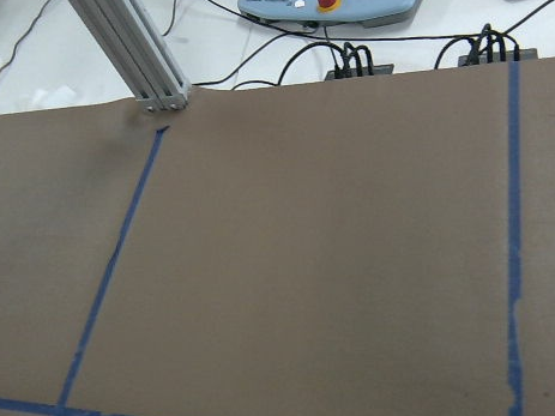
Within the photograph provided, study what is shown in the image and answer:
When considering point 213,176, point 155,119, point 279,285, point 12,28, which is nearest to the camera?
point 279,285

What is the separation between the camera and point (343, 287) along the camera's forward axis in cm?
49.3

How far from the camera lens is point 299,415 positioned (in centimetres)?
44.0

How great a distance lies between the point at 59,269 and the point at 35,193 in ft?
0.447

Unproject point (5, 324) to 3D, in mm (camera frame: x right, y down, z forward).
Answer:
(-293, 125, 593)

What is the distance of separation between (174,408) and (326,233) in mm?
211

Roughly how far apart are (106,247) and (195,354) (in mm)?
182

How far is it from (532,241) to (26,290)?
517 mm

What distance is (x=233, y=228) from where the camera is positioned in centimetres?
57.0

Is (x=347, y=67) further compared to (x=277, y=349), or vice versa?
(x=347, y=67)

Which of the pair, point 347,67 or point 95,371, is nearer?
point 95,371

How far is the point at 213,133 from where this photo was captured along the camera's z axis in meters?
0.658

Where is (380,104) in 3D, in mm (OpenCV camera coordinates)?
(111, -111, 603)

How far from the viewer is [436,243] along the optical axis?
489 mm

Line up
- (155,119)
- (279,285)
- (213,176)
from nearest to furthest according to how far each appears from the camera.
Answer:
(279,285), (213,176), (155,119)

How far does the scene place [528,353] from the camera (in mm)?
414

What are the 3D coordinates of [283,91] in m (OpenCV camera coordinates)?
(0.007, -0.137, 0.661)

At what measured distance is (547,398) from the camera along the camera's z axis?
1.288ft

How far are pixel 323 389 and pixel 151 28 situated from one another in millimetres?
420

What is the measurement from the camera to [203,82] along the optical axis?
894 millimetres

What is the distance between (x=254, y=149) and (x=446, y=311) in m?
0.281

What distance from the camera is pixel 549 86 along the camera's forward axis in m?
0.547

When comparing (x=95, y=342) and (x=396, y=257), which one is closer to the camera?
(x=396, y=257)
